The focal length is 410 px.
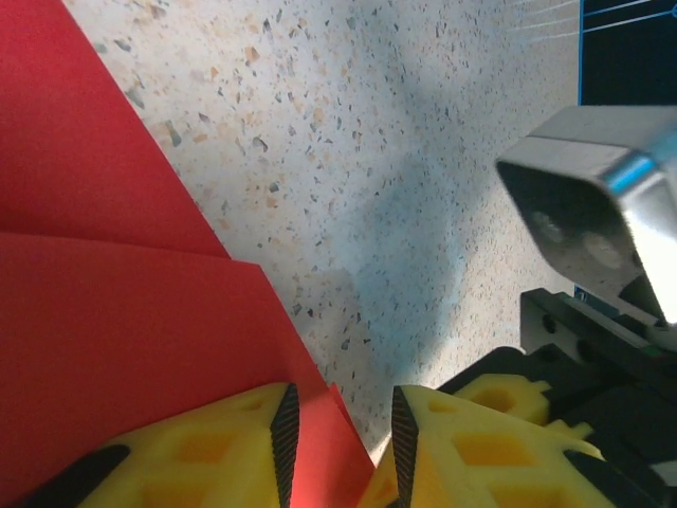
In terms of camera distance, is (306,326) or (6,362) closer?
(6,362)

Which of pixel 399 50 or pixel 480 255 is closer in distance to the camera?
pixel 399 50

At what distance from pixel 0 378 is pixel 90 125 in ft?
0.125

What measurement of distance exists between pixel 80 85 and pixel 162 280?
0.033m

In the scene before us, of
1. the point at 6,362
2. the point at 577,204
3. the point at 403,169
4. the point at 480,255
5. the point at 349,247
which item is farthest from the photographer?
the point at 480,255

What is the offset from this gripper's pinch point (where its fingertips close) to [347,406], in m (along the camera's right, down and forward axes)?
(0.002, 0.014, 0.037)

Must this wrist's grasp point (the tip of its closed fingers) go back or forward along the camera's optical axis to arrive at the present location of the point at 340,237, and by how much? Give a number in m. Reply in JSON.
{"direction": "forward", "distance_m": 0.028}

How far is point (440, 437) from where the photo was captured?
6.6cm

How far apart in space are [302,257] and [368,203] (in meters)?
0.035

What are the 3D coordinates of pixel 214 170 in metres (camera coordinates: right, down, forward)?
(-0.026, -0.017, 0.085)

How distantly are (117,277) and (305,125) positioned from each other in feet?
0.203

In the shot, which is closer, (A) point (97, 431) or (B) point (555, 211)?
(A) point (97, 431)

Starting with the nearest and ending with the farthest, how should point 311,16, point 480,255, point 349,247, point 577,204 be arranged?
point 577,204 < point 311,16 < point 349,247 < point 480,255

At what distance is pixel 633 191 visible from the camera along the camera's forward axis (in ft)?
0.238

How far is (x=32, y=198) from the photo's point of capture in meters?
0.057

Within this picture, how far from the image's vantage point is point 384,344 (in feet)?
0.479

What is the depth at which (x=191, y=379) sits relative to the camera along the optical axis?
0.074 meters

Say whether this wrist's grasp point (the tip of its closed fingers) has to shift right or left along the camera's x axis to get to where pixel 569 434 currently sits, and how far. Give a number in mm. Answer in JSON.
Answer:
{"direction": "right", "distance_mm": 53}

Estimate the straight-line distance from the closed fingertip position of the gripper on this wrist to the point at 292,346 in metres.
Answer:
0.018

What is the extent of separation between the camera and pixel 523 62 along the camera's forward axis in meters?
0.271

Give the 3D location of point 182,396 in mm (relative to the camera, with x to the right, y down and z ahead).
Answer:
(-28, 25, 73)

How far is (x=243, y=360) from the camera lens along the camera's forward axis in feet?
0.277

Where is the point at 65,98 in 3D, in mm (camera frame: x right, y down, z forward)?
(-41, -23, 61)

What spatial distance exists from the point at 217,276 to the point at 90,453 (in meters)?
0.034

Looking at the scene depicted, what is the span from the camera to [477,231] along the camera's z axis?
0.219 m

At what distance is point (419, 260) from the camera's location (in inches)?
6.48

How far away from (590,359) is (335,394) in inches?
2.93
